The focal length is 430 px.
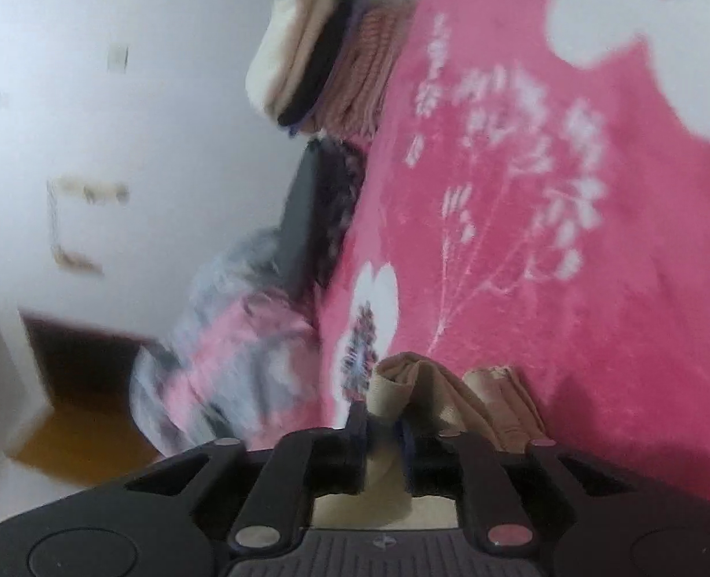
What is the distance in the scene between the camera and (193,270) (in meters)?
1.954

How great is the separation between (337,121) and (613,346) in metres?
0.604

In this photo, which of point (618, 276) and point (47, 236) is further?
point (47, 236)

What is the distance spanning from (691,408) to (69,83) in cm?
204.5

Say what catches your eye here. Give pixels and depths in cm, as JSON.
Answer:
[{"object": "beige knit garment", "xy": [446, 393], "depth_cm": 12.7}, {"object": "pink floral bed", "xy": [648, 289], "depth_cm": 11.9}]

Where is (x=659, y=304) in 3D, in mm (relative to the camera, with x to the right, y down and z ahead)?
(97, 4, 114)

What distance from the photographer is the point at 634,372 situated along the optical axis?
11.9 centimetres

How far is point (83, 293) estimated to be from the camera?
197.3 centimetres

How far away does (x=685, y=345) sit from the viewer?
0.100m

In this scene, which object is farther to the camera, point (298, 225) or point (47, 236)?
point (47, 236)

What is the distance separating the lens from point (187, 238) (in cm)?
185.7

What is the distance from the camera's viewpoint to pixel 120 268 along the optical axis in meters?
1.913

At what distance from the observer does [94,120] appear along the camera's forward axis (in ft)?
4.883

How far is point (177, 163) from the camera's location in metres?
1.654

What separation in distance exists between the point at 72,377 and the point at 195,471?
2.945 m

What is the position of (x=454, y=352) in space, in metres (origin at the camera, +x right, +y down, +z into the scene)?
(0.062, 0.040, 0.263)

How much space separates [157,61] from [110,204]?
26.76 inches

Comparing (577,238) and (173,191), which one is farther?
(173,191)
